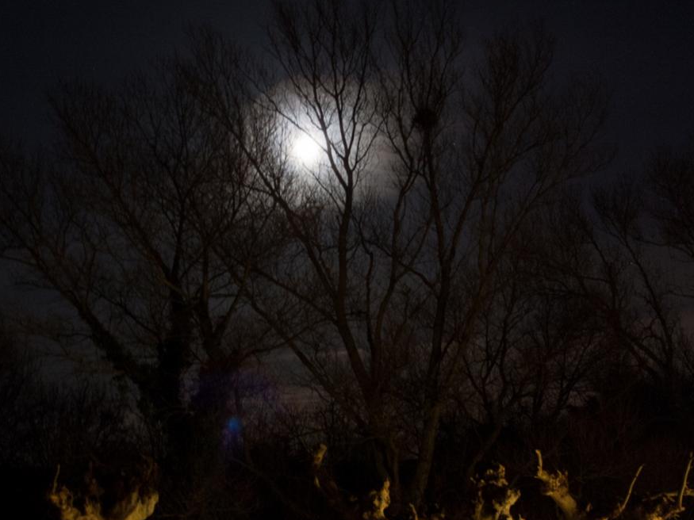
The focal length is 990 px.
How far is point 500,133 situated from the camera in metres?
21.8

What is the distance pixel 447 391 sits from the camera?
22.9 metres

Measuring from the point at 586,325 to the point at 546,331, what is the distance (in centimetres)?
165

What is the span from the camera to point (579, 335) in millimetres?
30658

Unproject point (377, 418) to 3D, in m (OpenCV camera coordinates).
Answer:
(0.67, 3.48, 21.72)

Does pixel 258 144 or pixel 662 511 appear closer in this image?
pixel 662 511

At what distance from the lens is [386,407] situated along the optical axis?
22.2 metres

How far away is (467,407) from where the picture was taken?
2841cm

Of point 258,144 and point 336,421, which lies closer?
point 258,144

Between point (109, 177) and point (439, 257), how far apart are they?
7574mm

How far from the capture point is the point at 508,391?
2835cm

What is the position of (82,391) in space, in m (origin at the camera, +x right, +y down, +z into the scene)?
(-9.48, 4.70, 34.84)

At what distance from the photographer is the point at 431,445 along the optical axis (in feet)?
74.0

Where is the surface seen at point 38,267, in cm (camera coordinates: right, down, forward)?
(-657, 16, 2072)

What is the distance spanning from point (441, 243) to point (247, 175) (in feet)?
15.3

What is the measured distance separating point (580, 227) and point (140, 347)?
17.4 metres

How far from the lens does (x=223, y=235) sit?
21.6 m

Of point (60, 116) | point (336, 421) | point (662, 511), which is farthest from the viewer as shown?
point (336, 421)

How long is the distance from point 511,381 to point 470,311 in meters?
6.05

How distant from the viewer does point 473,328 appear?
2255cm

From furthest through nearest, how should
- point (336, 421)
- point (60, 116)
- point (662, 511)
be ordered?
point (336, 421)
point (60, 116)
point (662, 511)

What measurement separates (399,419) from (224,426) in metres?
4.06

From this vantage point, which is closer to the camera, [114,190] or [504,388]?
[114,190]
